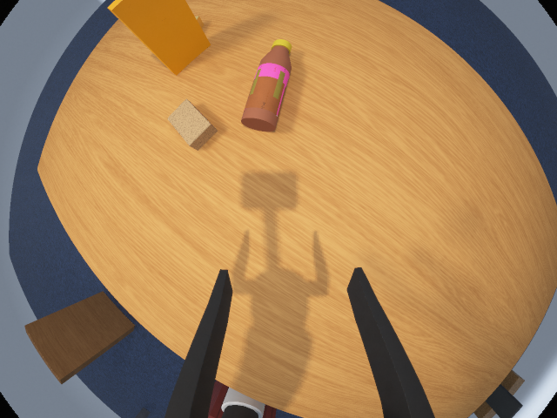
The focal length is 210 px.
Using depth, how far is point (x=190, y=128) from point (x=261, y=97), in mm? approximately 111 millimeters
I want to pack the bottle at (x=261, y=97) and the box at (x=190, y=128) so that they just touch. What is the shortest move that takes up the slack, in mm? approximately 43 millimeters
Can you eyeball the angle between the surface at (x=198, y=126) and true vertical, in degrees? approximately 89 deg
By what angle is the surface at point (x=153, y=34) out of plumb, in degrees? approximately 0 deg
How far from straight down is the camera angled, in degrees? approximately 5 deg
